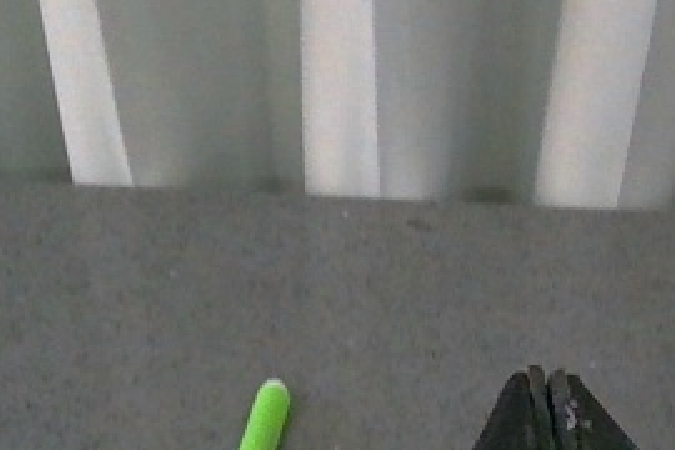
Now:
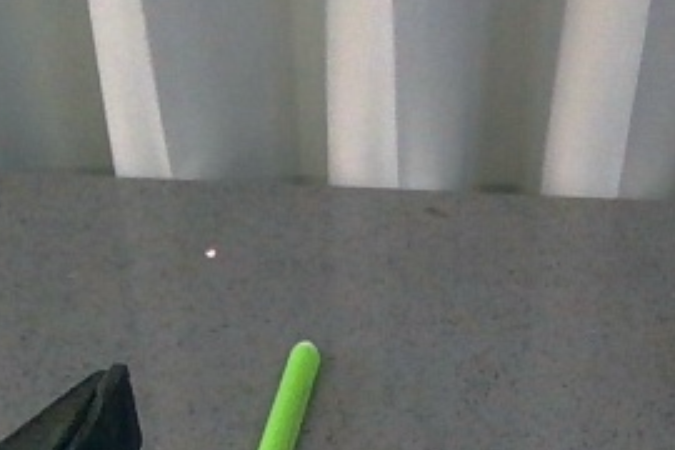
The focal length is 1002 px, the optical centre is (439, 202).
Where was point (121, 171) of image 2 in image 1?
[78, 177]
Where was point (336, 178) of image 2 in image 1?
[312, 186]
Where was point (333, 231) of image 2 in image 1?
[308, 247]
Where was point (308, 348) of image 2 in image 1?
[277, 388]
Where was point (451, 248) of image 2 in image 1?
[436, 267]
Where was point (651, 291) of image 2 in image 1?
[654, 316]
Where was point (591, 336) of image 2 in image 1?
[589, 370]
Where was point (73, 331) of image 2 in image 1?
[18, 365]
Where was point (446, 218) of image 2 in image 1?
[431, 232]
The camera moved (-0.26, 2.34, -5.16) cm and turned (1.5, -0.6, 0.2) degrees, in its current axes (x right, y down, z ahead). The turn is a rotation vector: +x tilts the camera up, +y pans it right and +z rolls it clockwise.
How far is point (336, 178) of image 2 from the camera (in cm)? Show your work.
In image 1: (312, 186)
Lens distortion: small
Corrected for the turn = (312, 186) rotated by (-1.5, 0.6, -0.2) degrees = (323, 213)
Parallax in y = 213 - 178 = 35 px
Pixels from centre = 213 - 202 = 11 px
Depth = (focal length * move down - pixels from centre * move ahead) / parallax = (1002 * 2.34 - 11 * (-5.16)) / 35 = (2344.68 - (-56.76)) / 35 = 2401.44 / 35 = 68.6 cm
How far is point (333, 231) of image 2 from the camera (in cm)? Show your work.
In image 1: (308, 247)
Lens distortion: small
Corrected for the turn = (308, 247) rotated by (-1.5, 0.6, -0.2) degrees = (319, 274)
Parallax in y = 274 - 231 = 43 px
Pixels from centre = 274 - 202 = 72 px
Depth = (focal length * move down - pixels from centre * move ahead) / parallax = (1002 * 2.34 - 72 * (-5.16)) / 43 = (2344.68 - (-371.52)) / 43 = 2716.2 / 43 = 63.2 cm
